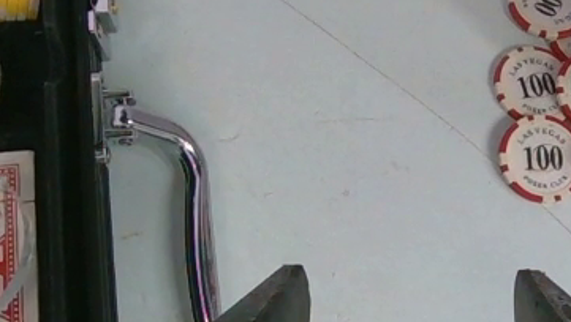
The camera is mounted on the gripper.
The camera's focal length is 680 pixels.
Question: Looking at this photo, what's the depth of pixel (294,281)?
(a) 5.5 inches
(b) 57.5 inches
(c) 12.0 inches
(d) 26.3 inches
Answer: a

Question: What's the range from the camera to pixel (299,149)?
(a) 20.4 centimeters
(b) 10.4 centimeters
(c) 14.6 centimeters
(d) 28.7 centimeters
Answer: d

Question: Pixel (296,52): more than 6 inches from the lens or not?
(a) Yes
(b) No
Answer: a

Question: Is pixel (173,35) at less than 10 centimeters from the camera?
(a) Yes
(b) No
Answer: b

